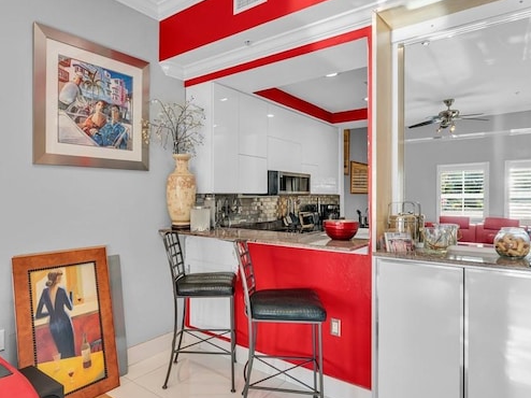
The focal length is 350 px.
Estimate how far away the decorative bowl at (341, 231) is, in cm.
240.6
